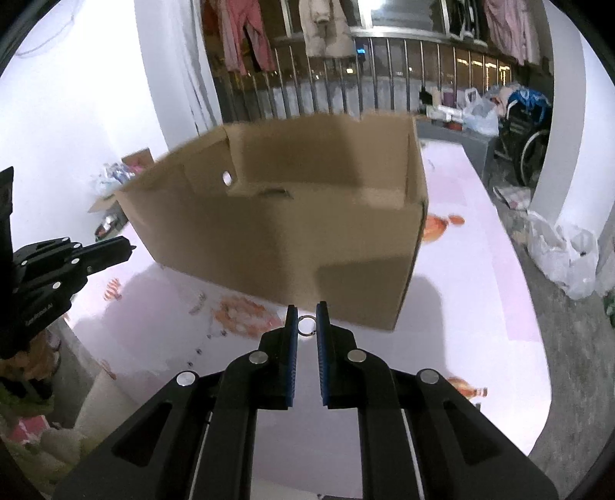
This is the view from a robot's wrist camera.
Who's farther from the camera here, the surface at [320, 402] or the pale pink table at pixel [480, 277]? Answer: the pale pink table at pixel [480, 277]
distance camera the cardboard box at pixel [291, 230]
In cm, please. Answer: about 12.7cm
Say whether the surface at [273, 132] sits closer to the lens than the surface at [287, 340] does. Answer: no
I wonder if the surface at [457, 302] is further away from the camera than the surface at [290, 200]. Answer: yes
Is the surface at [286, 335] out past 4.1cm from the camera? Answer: yes
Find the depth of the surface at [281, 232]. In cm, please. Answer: about 13.1cm
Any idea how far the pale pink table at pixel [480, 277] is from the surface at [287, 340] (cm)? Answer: about 20.2cm
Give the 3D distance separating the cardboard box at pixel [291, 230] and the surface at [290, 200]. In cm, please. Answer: about 2.1cm
